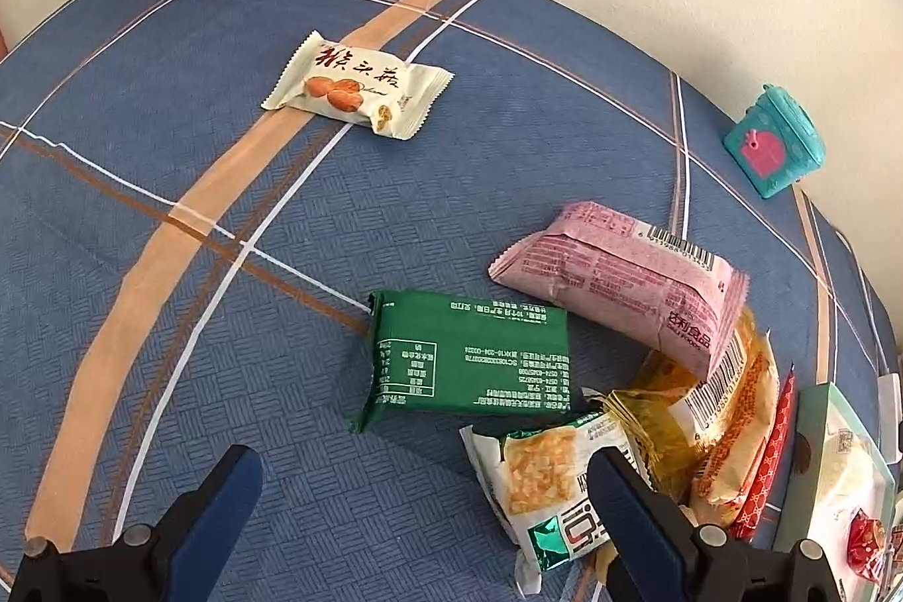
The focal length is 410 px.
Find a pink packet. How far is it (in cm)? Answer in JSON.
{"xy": [620, 271], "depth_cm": 14.1}
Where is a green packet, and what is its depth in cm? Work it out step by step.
Position in the image: (443, 351)
Opposite edges: (456, 296), (460, 413)
Apparent size = √((460 - 456)² + (413 - 296)²) = 117 px
Physical size ≈ 4.1 cm
Depth = focal length · physical size / apparent size = 410 · 4.1 / 117 = 14.4 cm
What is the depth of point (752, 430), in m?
0.136
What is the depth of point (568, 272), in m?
0.153
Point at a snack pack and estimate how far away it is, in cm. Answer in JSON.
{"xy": [332, 80], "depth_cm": 17.1}
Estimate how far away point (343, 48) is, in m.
0.181
